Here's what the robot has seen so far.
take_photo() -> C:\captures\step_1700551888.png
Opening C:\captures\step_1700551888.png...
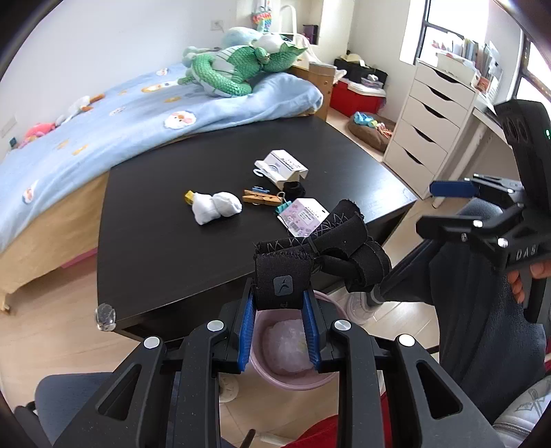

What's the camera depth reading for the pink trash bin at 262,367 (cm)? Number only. 34.1
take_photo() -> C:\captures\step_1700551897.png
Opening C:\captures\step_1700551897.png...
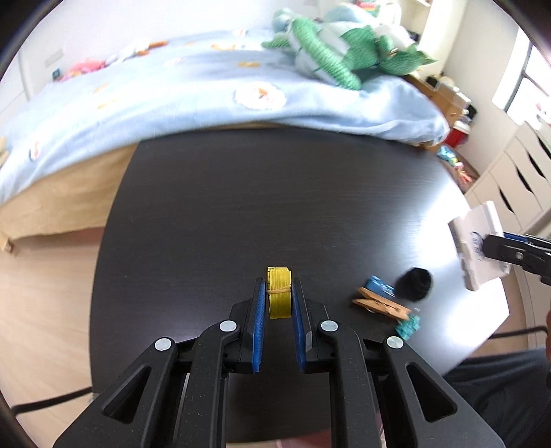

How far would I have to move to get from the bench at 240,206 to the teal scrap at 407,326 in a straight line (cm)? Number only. 21.3
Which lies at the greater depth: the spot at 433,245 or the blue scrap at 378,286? spot at 433,245
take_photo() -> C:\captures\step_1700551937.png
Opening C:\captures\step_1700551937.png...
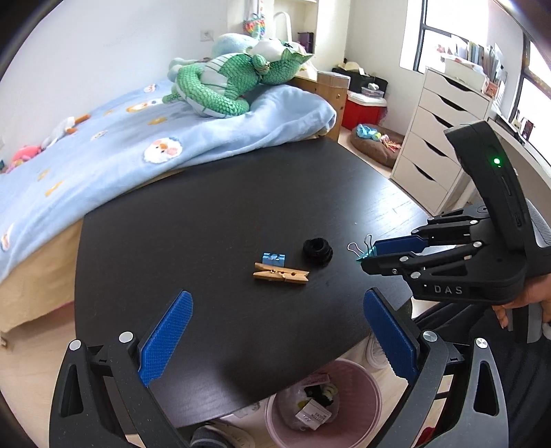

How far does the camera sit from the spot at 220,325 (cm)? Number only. 19.9
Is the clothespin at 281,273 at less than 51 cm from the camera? yes
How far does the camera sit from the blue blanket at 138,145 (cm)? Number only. 37.2
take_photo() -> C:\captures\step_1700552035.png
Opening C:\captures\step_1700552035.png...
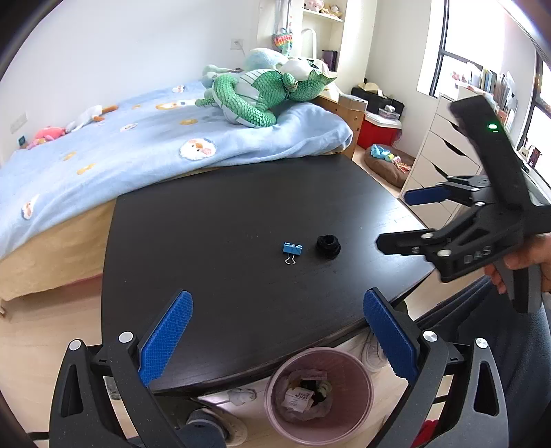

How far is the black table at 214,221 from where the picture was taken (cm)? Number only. 33.6
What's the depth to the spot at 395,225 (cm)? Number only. 36.5
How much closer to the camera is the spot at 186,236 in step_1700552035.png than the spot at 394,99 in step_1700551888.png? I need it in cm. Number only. 99.1
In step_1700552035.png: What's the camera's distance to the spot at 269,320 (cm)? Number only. 23.4
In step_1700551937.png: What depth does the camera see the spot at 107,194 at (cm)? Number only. 31.0
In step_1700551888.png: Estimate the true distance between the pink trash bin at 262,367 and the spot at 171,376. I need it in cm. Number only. 34.1
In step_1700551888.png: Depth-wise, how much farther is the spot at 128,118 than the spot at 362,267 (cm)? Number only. 40.2
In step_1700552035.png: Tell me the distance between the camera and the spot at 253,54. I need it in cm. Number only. 55.0
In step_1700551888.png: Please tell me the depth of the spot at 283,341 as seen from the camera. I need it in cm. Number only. 52.4
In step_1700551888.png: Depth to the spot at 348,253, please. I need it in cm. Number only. 10.9
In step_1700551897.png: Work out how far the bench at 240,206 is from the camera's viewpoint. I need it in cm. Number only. 22.6
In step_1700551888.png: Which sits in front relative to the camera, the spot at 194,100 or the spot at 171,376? spot at 171,376
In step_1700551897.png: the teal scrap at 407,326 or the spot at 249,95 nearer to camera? teal scrap at 407,326
